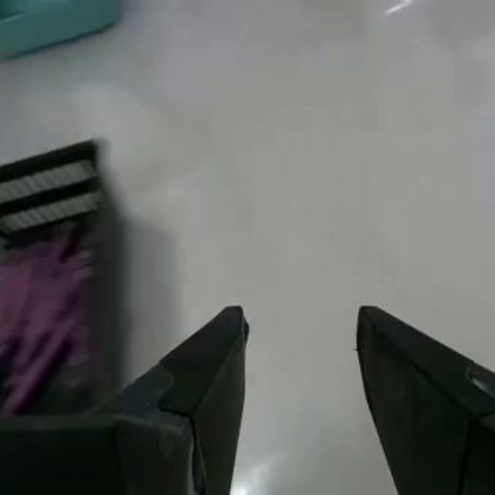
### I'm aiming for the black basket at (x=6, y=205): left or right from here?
Left

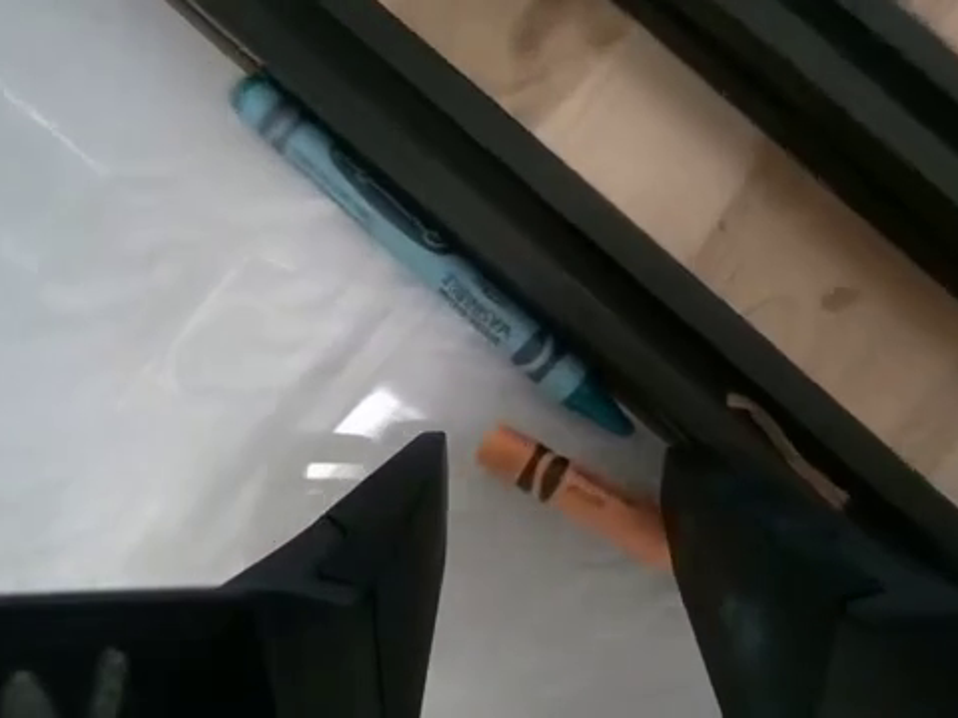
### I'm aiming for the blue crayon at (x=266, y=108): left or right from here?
Left

